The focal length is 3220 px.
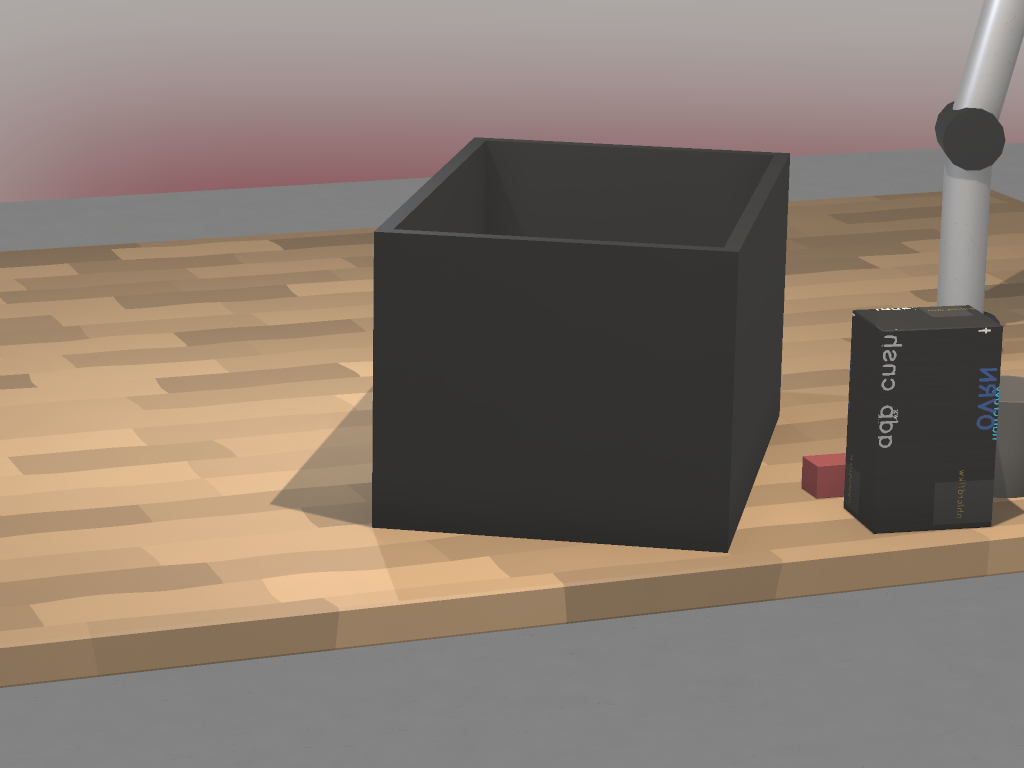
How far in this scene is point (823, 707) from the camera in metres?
3.974

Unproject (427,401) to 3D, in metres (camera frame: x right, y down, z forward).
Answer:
(-0.061, 0.013, 2.309)

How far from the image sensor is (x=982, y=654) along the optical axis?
417.4 centimetres

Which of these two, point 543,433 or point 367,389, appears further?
point 367,389

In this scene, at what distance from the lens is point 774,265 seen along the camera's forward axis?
2.525m

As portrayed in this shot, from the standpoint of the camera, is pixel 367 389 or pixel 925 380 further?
pixel 367 389

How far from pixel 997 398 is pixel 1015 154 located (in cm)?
532.2

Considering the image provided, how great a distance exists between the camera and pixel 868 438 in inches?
92.42

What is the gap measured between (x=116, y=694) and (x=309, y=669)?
0.253 m

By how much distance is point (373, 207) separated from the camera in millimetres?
6849

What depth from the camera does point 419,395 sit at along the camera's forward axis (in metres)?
2.309

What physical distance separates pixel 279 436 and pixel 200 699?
1.448 metres

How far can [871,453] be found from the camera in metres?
2.343

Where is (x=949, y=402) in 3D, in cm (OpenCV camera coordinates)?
(31.7, 1.3, 233.5)

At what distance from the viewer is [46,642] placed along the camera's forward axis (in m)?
2.093

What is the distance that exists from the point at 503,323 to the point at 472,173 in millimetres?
326

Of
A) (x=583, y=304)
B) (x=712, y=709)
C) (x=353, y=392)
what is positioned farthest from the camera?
(x=712, y=709)

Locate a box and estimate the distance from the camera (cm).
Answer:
(922, 418), 233.3 cm
